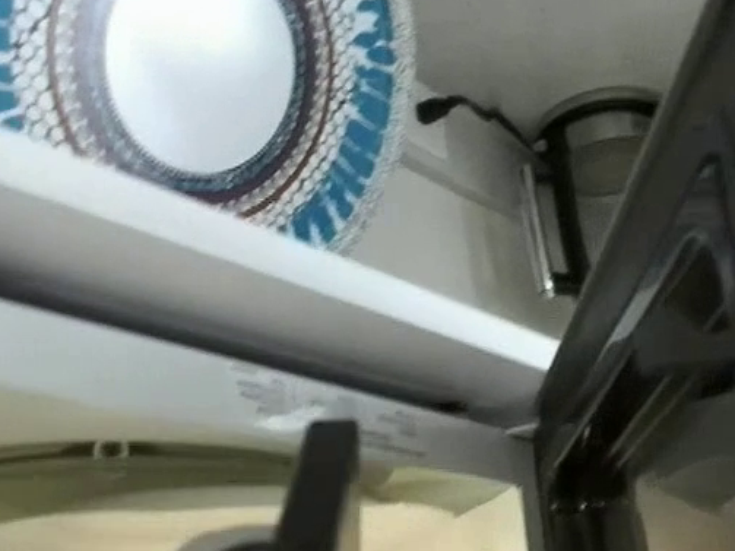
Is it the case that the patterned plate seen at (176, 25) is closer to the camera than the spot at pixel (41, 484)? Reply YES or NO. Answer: NO
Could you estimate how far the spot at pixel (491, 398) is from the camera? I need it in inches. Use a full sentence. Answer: The camera sees the spot at pixel (491, 398) at a depth of 22.4 inches.
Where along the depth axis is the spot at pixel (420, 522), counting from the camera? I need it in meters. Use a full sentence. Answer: The spot at pixel (420, 522) has a depth from the camera of 0.507 meters.
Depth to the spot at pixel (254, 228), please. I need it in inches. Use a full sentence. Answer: The spot at pixel (254, 228) appears at a camera distance of 15.8 inches.
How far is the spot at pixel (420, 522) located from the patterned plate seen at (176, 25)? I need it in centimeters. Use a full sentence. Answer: The distance separating the spot at pixel (420, 522) and the patterned plate seen at (176, 25) is roughly 47.7 centimeters.
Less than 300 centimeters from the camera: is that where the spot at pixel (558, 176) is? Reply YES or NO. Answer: YES
